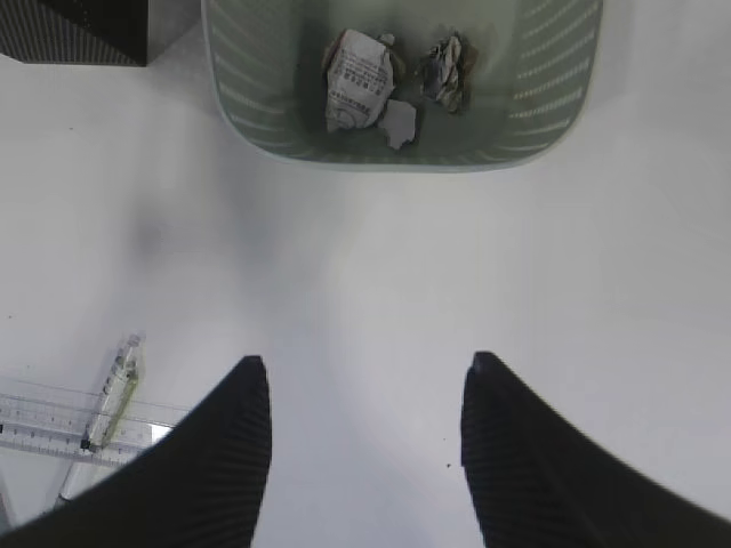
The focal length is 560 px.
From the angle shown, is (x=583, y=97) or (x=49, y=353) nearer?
(x=583, y=97)

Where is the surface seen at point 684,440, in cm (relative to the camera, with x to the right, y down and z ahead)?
(17.4, 10.3, 31.0)

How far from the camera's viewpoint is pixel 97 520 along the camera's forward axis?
0.211 feet

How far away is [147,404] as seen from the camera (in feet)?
1.051

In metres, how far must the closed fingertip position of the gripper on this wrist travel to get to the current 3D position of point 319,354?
0.199

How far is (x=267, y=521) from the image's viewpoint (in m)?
0.322

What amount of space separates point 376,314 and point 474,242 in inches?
2.66

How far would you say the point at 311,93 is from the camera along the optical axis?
30.7cm

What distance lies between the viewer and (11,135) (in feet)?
1.039

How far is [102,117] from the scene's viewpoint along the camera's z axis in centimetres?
31.4

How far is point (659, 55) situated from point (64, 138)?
0.328m

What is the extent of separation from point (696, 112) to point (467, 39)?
12.8 centimetres

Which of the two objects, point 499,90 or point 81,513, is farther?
point 499,90

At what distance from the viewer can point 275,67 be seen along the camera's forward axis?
0.297 meters

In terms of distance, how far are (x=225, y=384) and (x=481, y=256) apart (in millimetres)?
226

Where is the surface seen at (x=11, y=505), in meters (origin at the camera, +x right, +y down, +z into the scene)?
(-0.206, 0.147, 0.326)

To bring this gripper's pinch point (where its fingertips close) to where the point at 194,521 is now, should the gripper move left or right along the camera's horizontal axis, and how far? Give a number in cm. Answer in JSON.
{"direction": "left", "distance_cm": 2.1}

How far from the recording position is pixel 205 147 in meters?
0.312

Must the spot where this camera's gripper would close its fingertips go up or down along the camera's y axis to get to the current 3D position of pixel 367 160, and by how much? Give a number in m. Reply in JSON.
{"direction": "up", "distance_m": 0.074}

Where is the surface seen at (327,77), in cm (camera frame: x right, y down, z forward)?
(-2.1, -9.3, 29.7)

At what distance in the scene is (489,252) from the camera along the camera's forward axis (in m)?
0.309

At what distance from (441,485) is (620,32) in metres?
0.266

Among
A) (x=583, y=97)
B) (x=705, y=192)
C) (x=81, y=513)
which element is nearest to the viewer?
(x=81, y=513)

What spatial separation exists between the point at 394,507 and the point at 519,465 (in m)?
0.261

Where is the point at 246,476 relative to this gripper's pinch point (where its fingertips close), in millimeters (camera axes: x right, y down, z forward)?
(-20, 14, -22)

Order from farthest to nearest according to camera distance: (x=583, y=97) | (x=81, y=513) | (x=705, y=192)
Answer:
1. (x=705, y=192)
2. (x=583, y=97)
3. (x=81, y=513)
